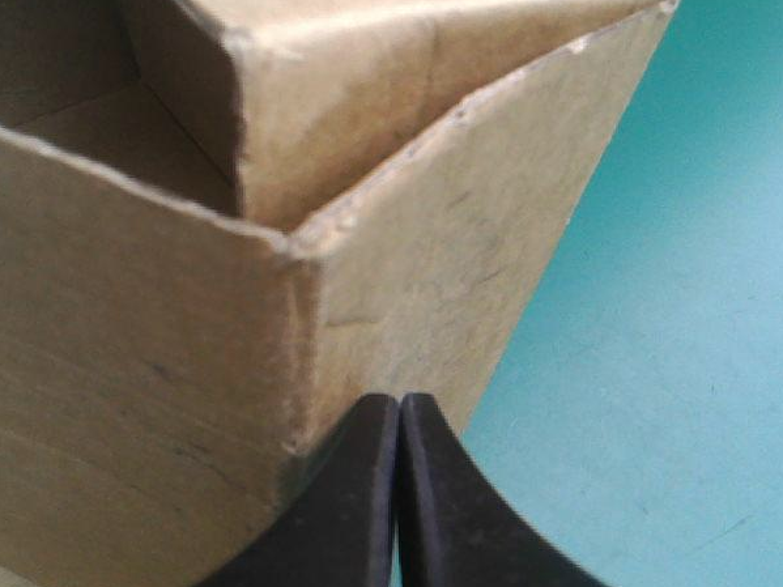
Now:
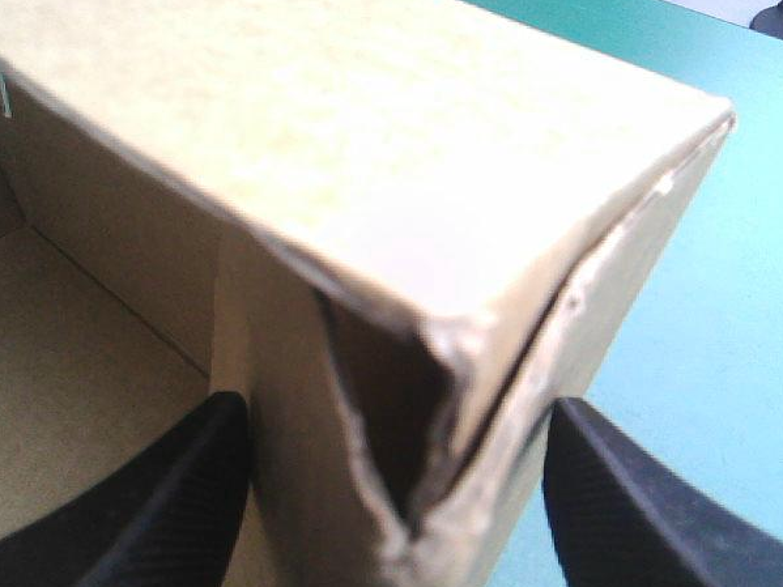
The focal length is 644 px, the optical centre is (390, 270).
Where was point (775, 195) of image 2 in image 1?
out of view
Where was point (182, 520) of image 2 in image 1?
on the gripper
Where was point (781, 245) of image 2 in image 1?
out of view
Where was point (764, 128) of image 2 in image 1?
out of view
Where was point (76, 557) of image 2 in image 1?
on the gripper
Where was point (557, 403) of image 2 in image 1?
on the gripper
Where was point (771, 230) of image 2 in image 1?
out of view
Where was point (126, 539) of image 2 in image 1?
on the gripper
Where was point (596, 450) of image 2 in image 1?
on the gripper
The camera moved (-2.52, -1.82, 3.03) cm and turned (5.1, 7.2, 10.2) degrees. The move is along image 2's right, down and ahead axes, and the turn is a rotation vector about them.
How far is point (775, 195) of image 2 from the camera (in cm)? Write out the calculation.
Match in image 1: out of view, so can't triangulate
Estimated depth ≈ 35.8 cm
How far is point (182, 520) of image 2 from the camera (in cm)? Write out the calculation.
Match in image 1: it moves with the camera, so can't triangulate
Estimated depth ≈ 8.8 cm
